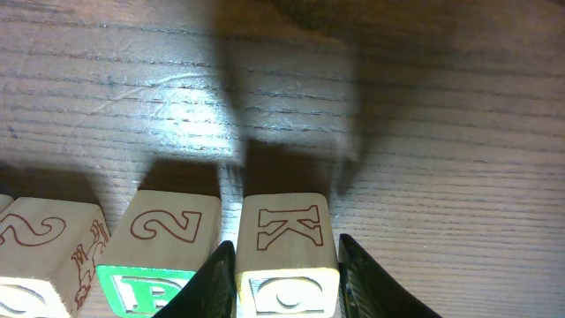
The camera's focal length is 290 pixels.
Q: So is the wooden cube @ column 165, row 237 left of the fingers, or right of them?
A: Left.
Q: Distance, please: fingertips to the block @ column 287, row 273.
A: 1.5 cm.
